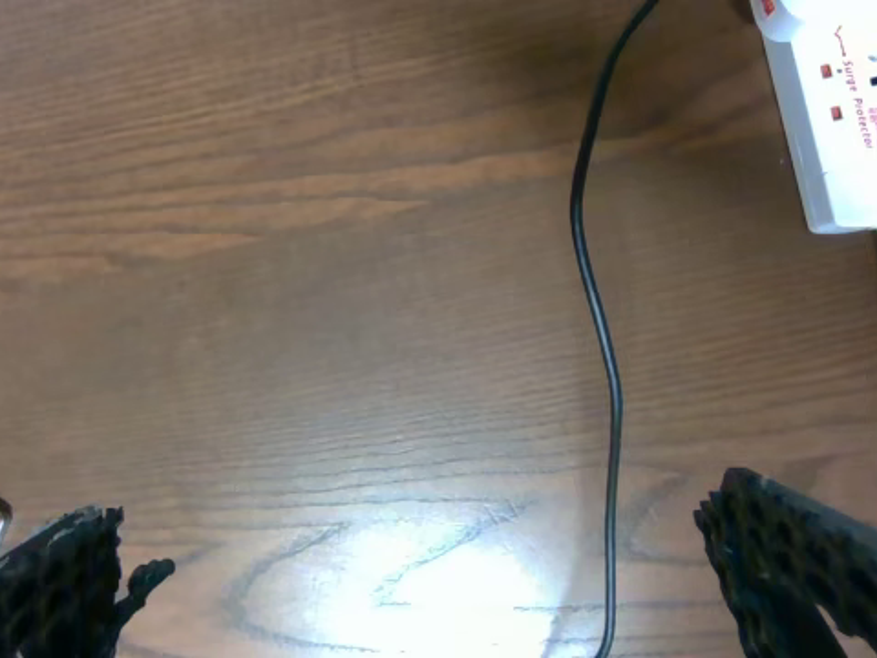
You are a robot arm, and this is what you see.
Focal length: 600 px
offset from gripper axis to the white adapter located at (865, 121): Right: 23.7 centimetres; up: 4.2 centimetres.
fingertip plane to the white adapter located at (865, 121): 24.1 centimetres.
